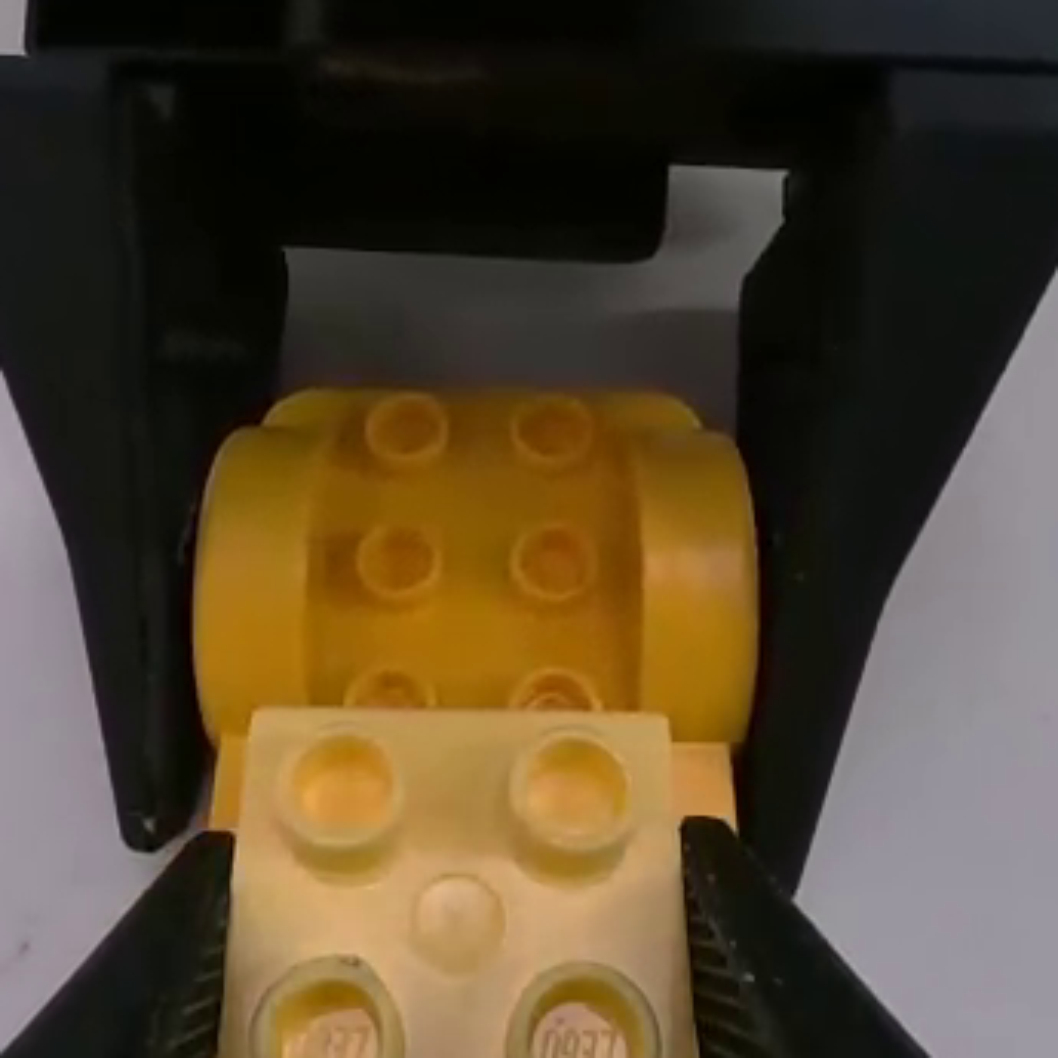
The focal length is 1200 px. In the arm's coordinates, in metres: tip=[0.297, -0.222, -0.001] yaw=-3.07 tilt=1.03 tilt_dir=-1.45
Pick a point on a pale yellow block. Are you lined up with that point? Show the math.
Pale yellow block: pixel (458, 927)
Going straight down, the gripper lands at: (467, 893)
Offset right in the picture ≈ 0.000 m
Offset up in the picture ≈ -0.004 m
Picture right, in the arm's axes = (cos(yaw), sin(yaw)) = (cos(-3.07), sin(-3.07)) = (-0.997, -0.072)
Picture up, in the arm's axes = (-sin(yaw), cos(yaw)) = (0.072, -0.997)
Move = offset right · picture right + offset up · picture up = 0.000 · (-0.997, -0.072) + (-0.004) · (0.072, -0.997) = (0.000, 0.004) m
Goal = tip + move = (0.297, -0.222) + (0.000, 0.004) = (0.297, -0.218) m
Distance to move = √(0.000² + 0.004²) = 0.004 m
Lined up (within 0.02 m)? 0.004 < 0.02, so yes
